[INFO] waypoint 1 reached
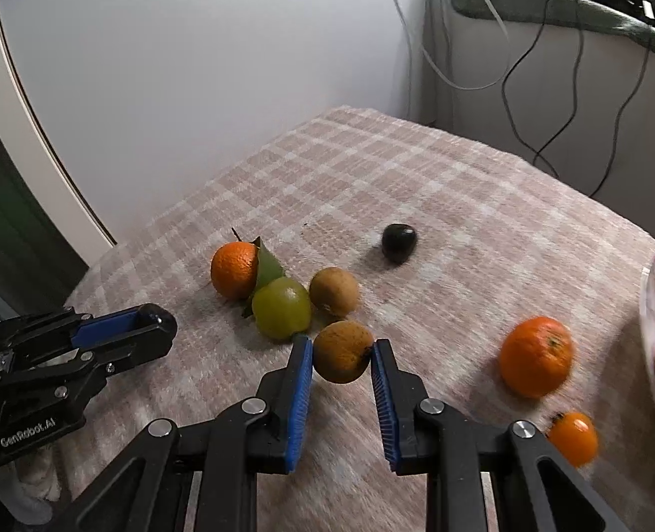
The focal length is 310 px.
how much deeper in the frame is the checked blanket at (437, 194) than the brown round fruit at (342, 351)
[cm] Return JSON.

{"value_cm": 11.2}

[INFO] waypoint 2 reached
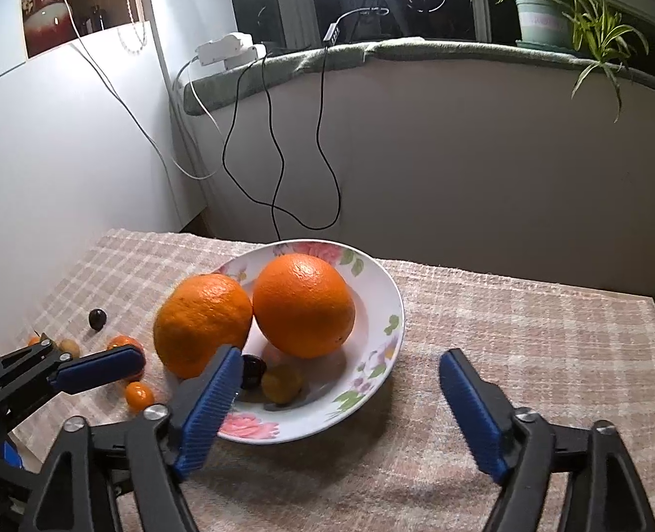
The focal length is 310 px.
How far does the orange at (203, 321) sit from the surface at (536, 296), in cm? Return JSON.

{"value_cm": 25.0}

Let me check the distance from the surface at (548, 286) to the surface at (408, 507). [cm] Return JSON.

{"value_cm": 21.2}

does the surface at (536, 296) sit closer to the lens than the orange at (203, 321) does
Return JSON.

{"value": false}

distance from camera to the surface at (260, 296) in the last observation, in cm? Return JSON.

{"value_cm": 18.7}

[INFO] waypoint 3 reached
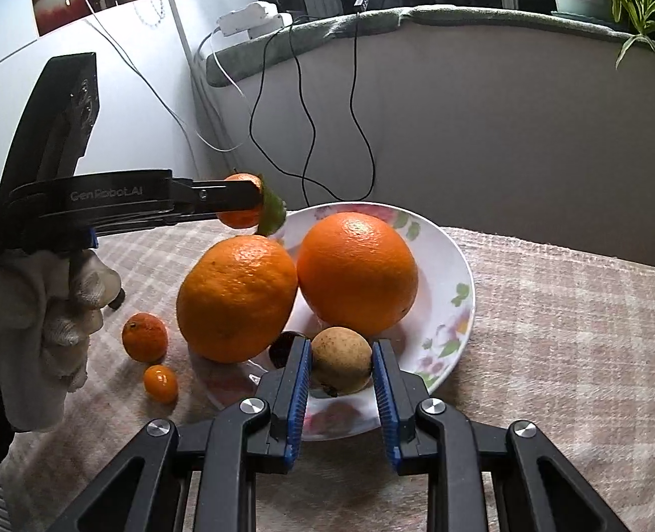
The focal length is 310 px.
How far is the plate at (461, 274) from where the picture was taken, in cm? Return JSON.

{"value_cm": 16.7}

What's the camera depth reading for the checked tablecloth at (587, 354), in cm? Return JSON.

{"value_cm": 13.4}

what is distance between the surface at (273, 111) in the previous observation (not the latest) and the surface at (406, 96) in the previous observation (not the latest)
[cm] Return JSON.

{"value_cm": 23.5}

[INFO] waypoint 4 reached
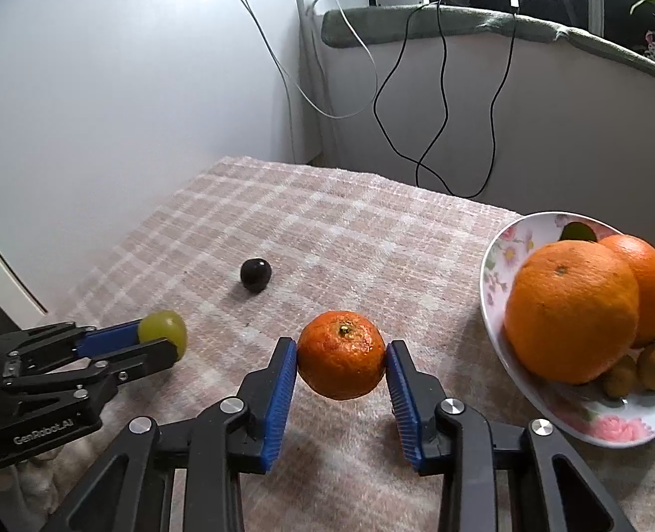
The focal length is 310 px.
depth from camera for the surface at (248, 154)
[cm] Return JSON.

{"value_cm": 50.1}

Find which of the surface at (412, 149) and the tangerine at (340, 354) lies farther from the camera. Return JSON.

{"value": "surface at (412, 149)"}

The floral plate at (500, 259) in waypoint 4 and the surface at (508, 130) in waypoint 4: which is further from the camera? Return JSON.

{"value": "surface at (508, 130) in waypoint 4"}

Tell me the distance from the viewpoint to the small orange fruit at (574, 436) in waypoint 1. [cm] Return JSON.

{"value_cm": 8.4}

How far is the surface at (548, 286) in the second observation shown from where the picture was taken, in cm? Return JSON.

{"value_cm": 22.1}

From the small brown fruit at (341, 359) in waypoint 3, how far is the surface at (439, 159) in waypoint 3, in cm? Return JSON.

{"value_cm": 46.3}

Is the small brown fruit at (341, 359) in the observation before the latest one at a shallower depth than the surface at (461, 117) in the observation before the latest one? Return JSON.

{"value": true}

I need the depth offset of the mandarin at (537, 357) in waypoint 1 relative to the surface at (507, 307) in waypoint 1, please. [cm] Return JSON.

{"value_cm": -5.0}

